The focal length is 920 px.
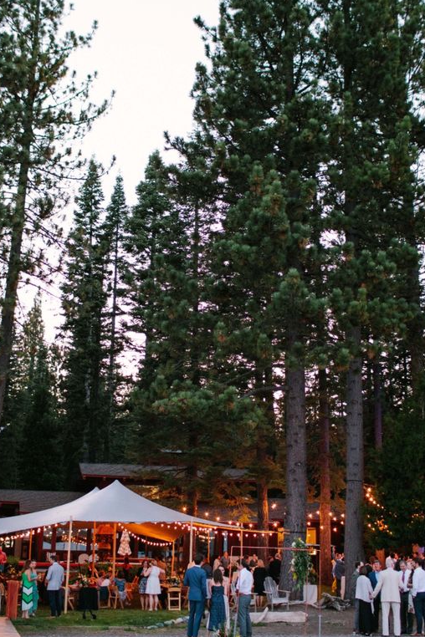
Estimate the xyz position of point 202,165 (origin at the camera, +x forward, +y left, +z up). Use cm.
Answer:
(2490, 26, 413)

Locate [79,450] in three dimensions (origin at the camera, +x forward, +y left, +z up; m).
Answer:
(52.45, 7.51, -7.46)

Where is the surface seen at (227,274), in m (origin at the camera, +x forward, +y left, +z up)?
(26.66, -0.45, 1.27)

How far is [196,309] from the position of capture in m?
27.8

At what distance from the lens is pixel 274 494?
47331mm

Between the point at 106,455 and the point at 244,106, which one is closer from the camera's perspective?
the point at 244,106

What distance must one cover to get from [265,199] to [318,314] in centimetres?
325

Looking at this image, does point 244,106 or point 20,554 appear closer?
point 244,106

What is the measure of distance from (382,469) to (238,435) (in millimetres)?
8243

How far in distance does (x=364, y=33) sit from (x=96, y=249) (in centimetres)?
909

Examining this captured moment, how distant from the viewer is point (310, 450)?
1561 inches

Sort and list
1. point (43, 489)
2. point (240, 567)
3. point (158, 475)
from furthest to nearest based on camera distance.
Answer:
point (43, 489) → point (158, 475) → point (240, 567)

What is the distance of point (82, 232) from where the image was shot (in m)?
25.2

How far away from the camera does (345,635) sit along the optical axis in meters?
19.1

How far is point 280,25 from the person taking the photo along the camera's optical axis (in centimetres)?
2504

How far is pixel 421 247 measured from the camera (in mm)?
27549

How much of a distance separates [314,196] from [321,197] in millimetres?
1503

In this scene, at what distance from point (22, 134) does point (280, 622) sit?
13.4 meters

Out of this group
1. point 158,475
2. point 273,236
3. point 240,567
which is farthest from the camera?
point 158,475

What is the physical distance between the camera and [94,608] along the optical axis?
2219cm

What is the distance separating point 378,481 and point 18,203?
11.2 meters

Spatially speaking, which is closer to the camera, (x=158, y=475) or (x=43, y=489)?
(x=158, y=475)

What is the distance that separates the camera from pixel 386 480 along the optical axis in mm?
22992
